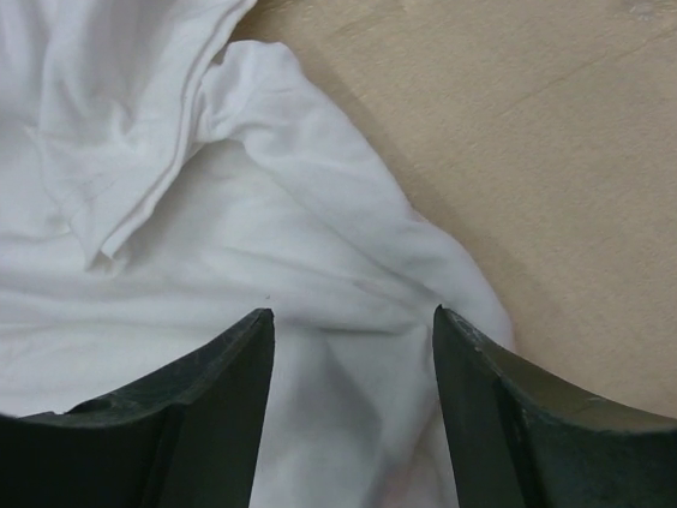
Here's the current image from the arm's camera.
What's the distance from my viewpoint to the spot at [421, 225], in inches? 5.6
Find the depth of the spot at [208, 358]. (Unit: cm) 10.0
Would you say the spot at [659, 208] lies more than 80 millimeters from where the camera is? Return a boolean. True
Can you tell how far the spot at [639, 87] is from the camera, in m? 0.160
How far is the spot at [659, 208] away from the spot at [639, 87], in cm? 4.3
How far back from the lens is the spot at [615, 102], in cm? 16.1
